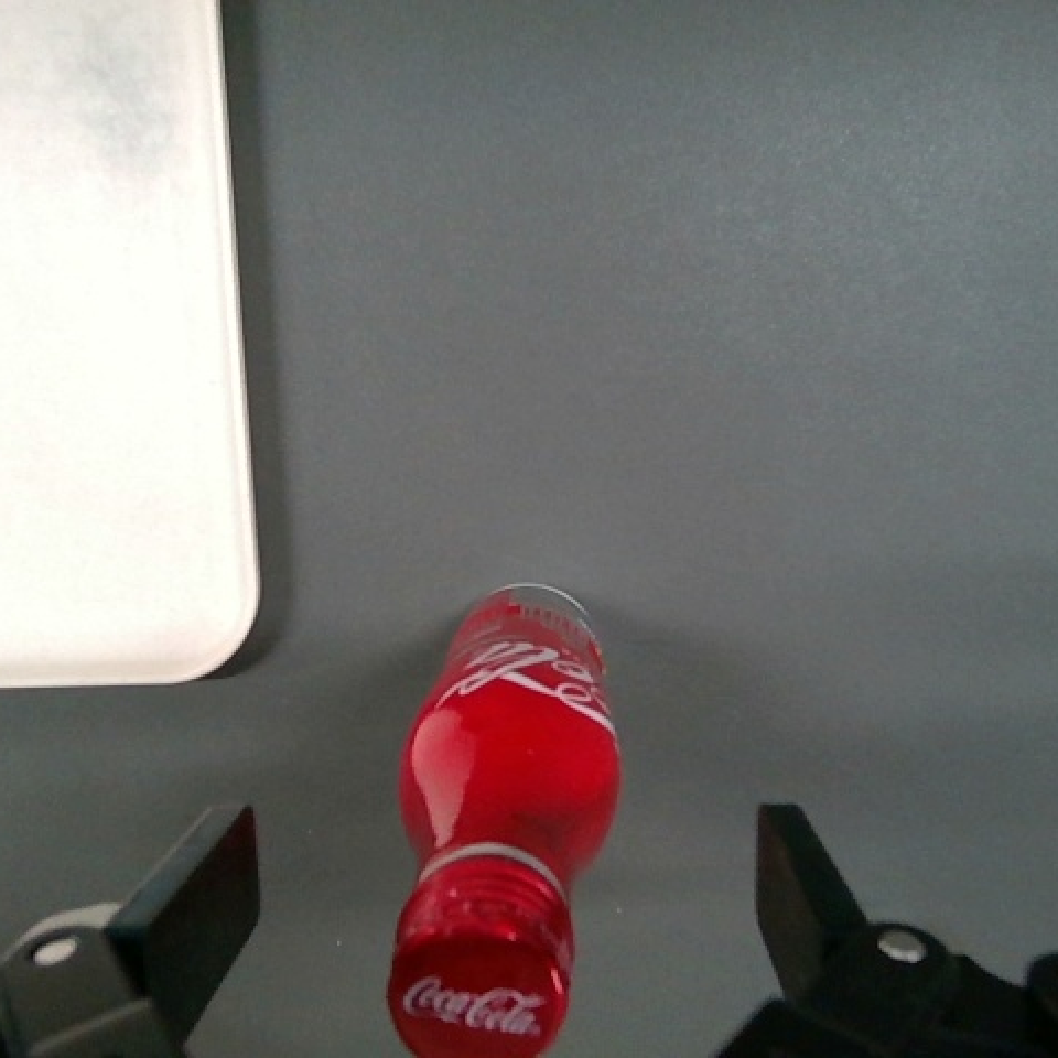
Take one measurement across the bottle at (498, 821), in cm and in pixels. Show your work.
Actual span ≈ 4.3 cm
Edges: (403, 816), (608, 828)
Apparent span = √((608 - 403)² + (828 - 816)²) = 205 px
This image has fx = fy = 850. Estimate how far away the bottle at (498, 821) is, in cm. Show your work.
Distance = focal length × actual span / apparent span = 850 × 4.3 / 205 = 17.8 cm
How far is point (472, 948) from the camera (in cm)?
12.2
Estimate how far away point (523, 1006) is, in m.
0.122
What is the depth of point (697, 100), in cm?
28.1
